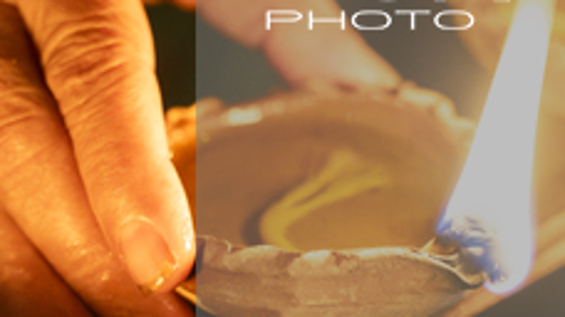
How far off is the lit diya lamp at (363, 196) from whoever took this picture in cm? About 22.9 cm
Measure how far the point at (415, 134) and the lit diya lamp at (363, 196) are from each other. Use cm. About 1.9 cm
Guess how far the point at (214, 134) is from the lens. Use cm. About 24.2 cm
how far is it the point at (85, 16) to the point at (424, 122)
Use cm. About 7.8 cm
Is the point at (85, 16) nearer than 51 cm to the camera or not? Yep
Give me the depth of the point at (415, 134). Use cm. About 23.8 cm
Is the point at (424, 122) less than 20 cm from the camera? Nope
